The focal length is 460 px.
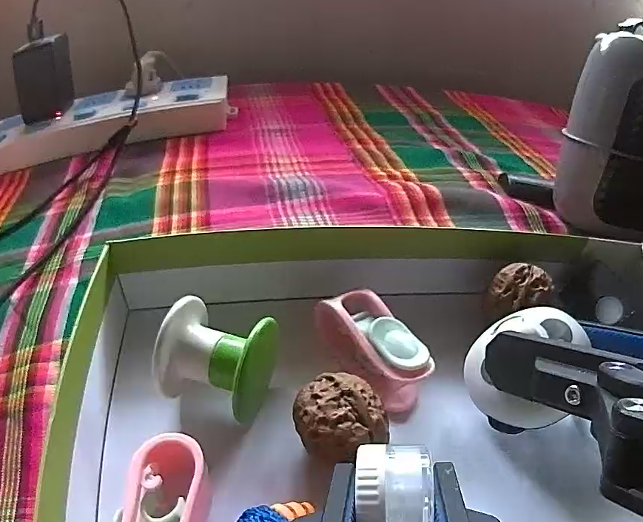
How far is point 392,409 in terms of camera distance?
146 mm

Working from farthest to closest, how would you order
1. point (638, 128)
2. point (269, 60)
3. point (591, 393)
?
point (269, 60) → point (638, 128) → point (591, 393)

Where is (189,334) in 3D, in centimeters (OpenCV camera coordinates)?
(-4.1, 2.1, 13.4)

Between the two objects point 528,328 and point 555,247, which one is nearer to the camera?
point 528,328

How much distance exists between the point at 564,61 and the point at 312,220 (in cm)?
51.1

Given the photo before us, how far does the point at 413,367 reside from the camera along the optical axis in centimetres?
13.6

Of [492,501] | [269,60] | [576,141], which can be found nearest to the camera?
[492,501]

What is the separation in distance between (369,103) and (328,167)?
14.5 centimetres

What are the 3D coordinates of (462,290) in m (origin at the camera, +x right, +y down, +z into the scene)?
(0.062, 0.012, 0.194)

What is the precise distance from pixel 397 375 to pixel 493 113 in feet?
1.247

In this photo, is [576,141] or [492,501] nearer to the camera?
[492,501]

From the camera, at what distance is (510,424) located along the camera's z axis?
0.132 m

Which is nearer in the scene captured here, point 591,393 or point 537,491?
point 591,393

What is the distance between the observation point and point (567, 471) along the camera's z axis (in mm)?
128

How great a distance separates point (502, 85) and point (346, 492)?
57.7cm

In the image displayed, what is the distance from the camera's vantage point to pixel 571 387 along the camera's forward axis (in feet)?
0.313

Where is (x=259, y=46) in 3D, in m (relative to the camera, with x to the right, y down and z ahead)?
(-0.076, -0.246, 0.476)

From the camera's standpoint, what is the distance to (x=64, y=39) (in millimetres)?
297

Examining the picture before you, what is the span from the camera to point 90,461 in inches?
4.62

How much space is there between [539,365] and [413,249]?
0.080m

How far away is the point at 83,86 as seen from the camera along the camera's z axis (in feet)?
1.481

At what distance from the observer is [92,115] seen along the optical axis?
1.010 ft

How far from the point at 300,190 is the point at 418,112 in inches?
7.79
